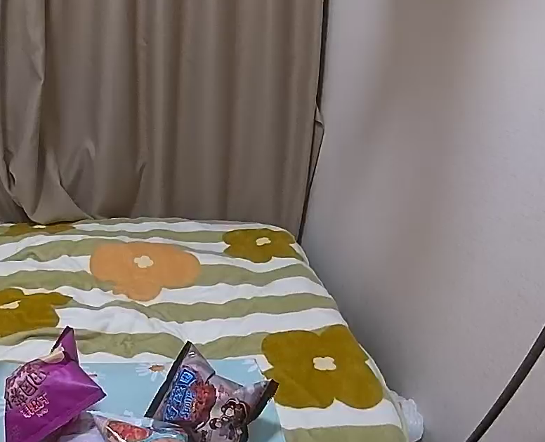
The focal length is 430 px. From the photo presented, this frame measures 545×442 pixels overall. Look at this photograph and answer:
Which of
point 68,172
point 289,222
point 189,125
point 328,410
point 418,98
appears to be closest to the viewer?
point 328,410

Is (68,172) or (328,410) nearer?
(328,410)

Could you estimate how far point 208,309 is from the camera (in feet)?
3.298

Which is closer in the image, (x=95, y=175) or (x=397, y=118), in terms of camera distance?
(x=397, y=118)

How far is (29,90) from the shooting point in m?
1.142

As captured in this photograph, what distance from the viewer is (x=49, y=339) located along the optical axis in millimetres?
777

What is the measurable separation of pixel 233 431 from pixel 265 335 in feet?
1.732

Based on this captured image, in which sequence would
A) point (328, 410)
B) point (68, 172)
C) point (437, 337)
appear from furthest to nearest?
1. point (68, 172)
2. point (437, 337)
3. point (328, 410)

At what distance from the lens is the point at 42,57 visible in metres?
1.108

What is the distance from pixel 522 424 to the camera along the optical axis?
0.624 metres

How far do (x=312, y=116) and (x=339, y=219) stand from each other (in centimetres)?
38.9

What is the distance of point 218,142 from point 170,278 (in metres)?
0.643

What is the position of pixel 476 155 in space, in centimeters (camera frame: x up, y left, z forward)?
(15.6, -42.4, 81.9)

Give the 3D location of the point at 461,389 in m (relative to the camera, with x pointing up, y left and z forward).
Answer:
(-0.313, -0.412, 0.798)

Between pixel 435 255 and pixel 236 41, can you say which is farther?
pixel 236 41

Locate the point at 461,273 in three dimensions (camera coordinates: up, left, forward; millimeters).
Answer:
(-85, -404, 853)

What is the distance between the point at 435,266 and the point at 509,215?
9.82 inches

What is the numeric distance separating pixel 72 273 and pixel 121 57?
0.742 metres

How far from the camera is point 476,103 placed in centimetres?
81.0

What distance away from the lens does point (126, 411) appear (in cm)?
45.2

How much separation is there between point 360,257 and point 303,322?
34.7 centimetres

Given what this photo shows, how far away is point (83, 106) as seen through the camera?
4.309 feet

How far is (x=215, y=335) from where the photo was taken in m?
0.917
